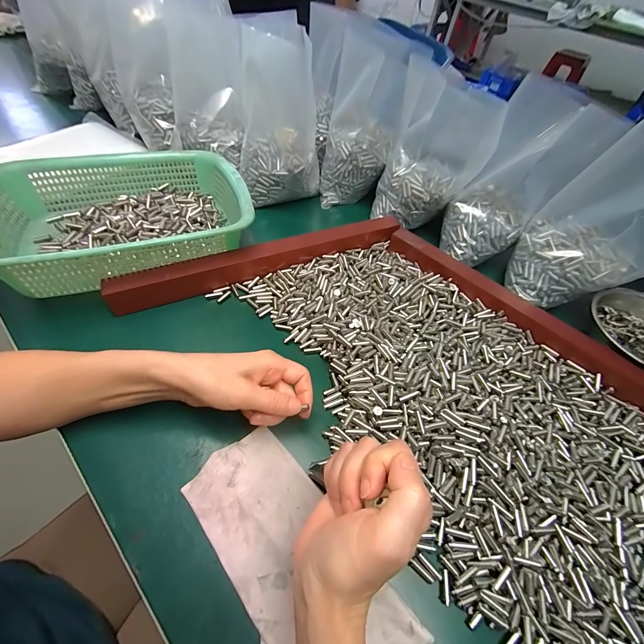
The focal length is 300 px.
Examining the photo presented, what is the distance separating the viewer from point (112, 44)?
1.754ft

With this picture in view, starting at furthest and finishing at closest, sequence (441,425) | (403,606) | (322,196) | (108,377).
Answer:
(322,196) > (441,425) > (108,377) > (403,606)

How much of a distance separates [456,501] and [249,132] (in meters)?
0.587

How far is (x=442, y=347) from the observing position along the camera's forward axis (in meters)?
0.345

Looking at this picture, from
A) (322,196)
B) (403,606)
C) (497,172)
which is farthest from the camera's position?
(322,196)

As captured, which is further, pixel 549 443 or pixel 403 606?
pixel 549 443

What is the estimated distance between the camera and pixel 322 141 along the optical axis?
545 millimetres

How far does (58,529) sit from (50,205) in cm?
43.6

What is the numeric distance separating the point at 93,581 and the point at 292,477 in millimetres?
331

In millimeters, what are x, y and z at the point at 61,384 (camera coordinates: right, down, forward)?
(-209, 50, 240)

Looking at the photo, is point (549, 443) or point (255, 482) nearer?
point (255, 482)

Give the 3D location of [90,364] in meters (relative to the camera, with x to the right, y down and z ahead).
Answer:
(-0.188, 0.035, 0.242)

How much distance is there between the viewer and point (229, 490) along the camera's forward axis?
0.250m

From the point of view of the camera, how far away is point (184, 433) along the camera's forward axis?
28.0cm

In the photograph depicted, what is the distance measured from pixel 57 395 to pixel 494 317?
457 millimetres

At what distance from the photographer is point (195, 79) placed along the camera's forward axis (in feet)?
1.563

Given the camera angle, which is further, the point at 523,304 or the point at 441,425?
the point at 523,304

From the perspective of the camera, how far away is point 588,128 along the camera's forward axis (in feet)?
1.022

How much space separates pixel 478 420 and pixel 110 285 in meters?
0.405

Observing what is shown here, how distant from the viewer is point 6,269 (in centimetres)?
28.3

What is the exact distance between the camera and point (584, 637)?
8.32 inches

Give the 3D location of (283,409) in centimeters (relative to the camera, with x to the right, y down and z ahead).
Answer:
(-3.2, 7.3, 25.0)

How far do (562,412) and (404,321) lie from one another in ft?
0.622
